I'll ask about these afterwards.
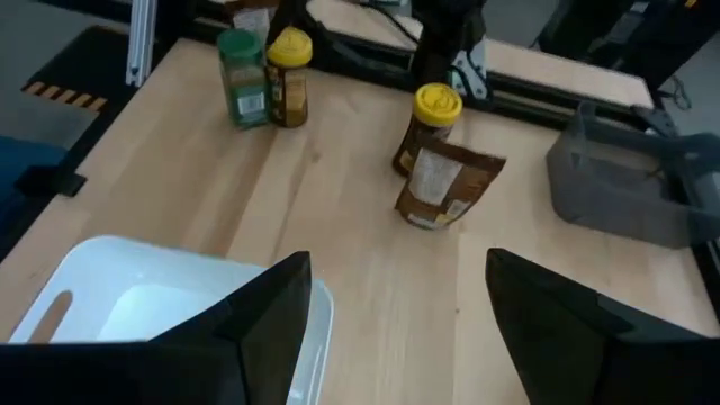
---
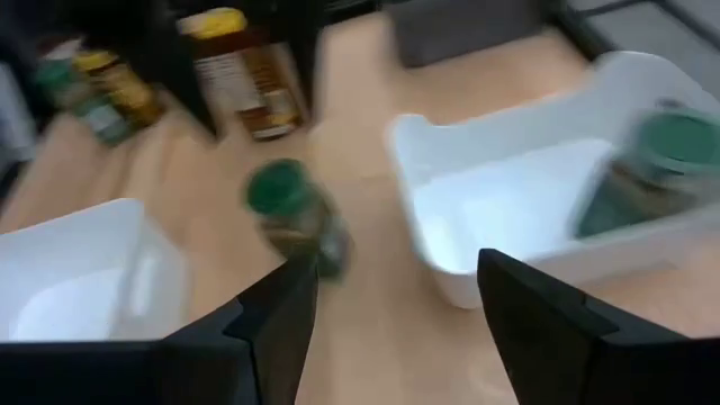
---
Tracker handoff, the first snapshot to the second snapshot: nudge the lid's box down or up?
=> down
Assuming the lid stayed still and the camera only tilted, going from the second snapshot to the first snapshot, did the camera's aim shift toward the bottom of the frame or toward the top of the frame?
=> toward the bottom of the frame
